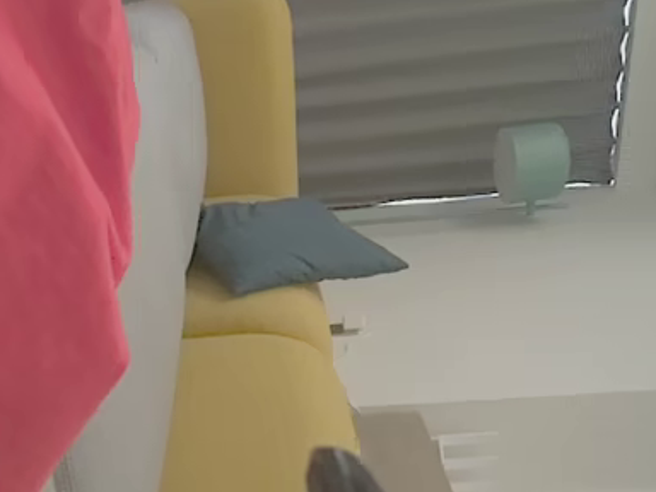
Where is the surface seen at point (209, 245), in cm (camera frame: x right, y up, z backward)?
(-28.4, 0.4, -204.8)

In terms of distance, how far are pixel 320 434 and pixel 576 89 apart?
295.6 cm

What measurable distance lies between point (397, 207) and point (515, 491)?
6.309 ft

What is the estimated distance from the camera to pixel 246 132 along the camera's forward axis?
2.914 meters

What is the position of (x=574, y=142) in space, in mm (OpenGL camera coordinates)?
(1033, 418, -4052)

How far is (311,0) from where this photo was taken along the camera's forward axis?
12.201 feet

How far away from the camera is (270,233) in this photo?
2.081m

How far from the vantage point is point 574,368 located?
2316 millimetres

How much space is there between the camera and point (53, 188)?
202 mm

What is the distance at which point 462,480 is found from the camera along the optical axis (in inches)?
82.96

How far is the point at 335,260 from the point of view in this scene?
6.814 ft

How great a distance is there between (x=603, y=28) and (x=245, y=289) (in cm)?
254.8

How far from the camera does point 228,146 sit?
2910 millimetres

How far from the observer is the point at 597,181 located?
411.9cm

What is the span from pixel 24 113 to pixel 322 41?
367.4cm

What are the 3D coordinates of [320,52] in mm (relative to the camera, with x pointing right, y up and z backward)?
(-52, 799, -3791)
